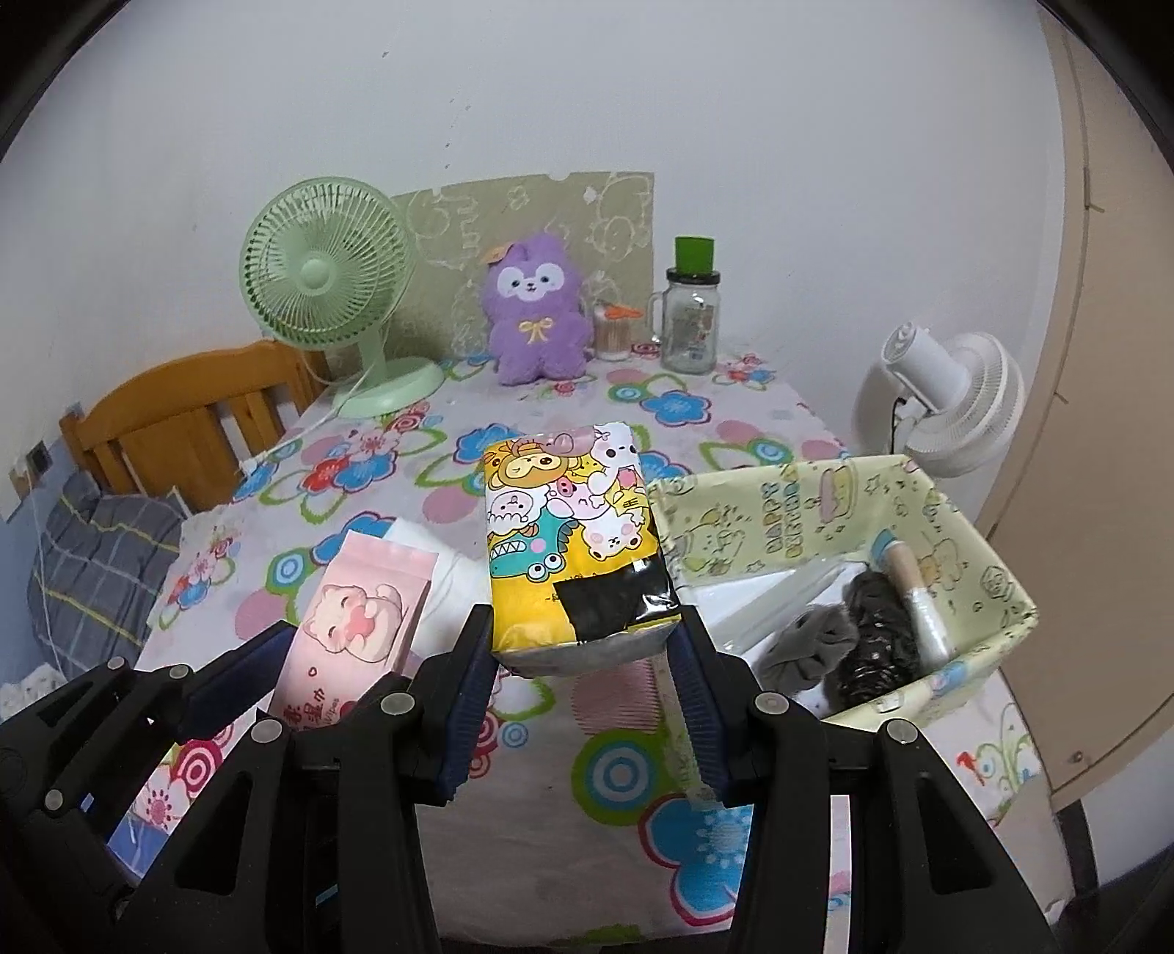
I need the width of the yellow cartoon tissue pack at pixel 580,588. (in inches) A rough figure will do. Reply in plain English. Around 2 inches across.
Camera distance of the white fan at pixel 960,412, in inches? A rough figure will do. Reply in plain English. Looks like 22 inches.
Now find how far the white fan at pixel 960,412 is from the yellow cartoon tissue pack at pixel 580,588. (in inches) A rough figure will do. Reply in plain English. The distance is about 31 inches.
Give me the depth of the yellow cartoon tissue pack at pixel 580,588. (in inches) A rough figure will do. Reply in plain English. Roughly 5 inches from the viewpoint.
